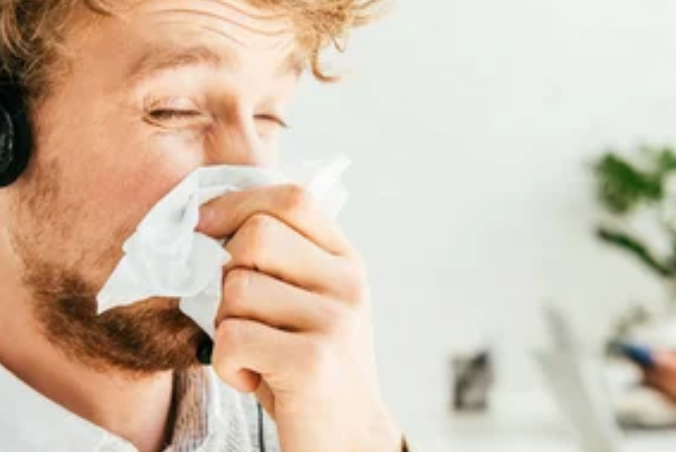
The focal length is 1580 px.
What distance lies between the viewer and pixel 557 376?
2.39 metres

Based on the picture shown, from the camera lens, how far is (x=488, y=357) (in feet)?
10.9

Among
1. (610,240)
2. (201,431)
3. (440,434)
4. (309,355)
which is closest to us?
(309,355)

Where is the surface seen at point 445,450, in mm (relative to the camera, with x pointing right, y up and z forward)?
(189, -394, 2777)

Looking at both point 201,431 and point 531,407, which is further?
point 531,407

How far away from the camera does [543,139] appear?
437cm

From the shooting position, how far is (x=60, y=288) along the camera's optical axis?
112cm

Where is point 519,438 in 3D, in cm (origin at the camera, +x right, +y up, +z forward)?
(34, -40, 296)

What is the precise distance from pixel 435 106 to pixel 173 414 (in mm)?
3225

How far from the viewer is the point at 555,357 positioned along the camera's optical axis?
92.4 inches

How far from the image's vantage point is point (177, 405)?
1.22 m

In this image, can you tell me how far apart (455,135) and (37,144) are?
3291 millimetres

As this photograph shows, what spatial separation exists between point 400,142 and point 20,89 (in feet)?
10.8

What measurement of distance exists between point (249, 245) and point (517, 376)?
11.3 feet

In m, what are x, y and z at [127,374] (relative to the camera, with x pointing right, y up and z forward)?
(-0.15, -0.11, 1.15)

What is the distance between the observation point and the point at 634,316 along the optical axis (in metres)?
4.32

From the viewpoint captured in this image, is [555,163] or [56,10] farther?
[555,163]

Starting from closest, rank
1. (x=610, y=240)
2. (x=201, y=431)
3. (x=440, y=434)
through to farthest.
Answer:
(x=201, y=431) < (x=440, y=434) < (x=610, y=240)

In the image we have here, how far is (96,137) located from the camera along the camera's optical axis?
1.13 m

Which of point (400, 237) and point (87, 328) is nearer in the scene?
point (87, 328)

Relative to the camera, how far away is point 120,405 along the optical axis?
1175 mm

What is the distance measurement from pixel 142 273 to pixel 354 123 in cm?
336

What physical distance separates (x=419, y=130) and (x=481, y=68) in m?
0.24
